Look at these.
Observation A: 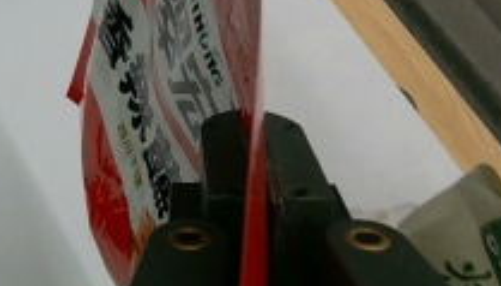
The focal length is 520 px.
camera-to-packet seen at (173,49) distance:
0.15 metres
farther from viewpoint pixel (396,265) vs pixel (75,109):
pixel (75,109)
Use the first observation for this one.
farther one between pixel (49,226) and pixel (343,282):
pixel (49,226)
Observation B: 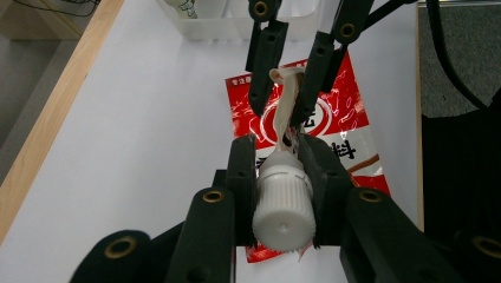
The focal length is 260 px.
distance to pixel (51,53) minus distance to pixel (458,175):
1.15 metres
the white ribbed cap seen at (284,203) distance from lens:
0.08 metres
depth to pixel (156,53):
0.41 metres
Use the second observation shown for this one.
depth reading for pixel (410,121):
0.28 metres
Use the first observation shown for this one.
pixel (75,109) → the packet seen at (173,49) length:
0.27 metres
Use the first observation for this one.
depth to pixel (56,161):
0.37 metres
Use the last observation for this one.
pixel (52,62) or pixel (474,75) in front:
pixel (474,75)
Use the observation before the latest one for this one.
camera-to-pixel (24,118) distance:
0.37 metres
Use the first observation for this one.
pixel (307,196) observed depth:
0.08 metres
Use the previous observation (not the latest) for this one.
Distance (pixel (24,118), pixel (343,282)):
0.36 metres
